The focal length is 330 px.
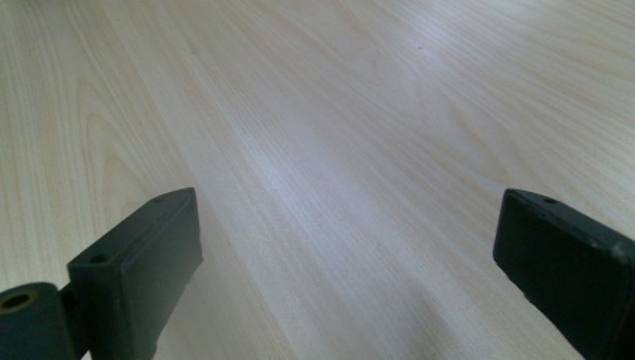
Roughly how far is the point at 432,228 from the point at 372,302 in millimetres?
45

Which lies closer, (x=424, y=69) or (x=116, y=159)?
(x=116, y=159)

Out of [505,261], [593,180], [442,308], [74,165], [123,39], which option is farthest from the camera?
[123,39]

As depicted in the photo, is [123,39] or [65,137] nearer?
[65,137]

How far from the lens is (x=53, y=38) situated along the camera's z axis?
0.835 feet

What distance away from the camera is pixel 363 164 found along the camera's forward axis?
0.175m

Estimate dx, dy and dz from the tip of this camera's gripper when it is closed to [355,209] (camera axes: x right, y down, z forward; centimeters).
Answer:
(1.0, 0.8, 5.0)

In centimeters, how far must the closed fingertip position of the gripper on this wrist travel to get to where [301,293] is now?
5.5

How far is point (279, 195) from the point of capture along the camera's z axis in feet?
0.552

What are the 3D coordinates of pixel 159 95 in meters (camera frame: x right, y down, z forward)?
(-0.104, -0.056, 0.214)

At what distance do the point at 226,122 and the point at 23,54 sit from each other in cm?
18.4

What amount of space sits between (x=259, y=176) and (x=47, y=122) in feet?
0.489

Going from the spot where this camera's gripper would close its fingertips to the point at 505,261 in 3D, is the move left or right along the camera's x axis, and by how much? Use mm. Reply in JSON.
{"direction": "right", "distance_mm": 44}

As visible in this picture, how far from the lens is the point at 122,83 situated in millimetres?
222

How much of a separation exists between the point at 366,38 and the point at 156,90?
0.488 feet

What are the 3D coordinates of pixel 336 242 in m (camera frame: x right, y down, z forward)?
(0.009, 0.029, 0.154)

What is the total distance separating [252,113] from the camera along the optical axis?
0.657 feet

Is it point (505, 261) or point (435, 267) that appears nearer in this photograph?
point (505, 261)

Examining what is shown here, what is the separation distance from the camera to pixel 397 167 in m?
0.173

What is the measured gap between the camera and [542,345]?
0.126 m

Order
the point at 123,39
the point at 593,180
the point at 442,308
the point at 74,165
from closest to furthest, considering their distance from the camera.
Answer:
the point at 442,308 → the point at 593,180 → the point at 74,165 → the point at 123,39

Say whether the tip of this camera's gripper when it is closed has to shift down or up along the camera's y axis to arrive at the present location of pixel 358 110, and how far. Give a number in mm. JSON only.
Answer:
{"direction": "up", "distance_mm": 48}

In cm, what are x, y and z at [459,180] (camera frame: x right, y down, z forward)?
(7.3, 0.1, 16.6)

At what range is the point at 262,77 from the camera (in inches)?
8.52

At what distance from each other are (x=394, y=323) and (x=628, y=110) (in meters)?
0.182

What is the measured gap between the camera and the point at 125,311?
0.202 ft

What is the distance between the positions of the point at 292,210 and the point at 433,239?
0.225 ft
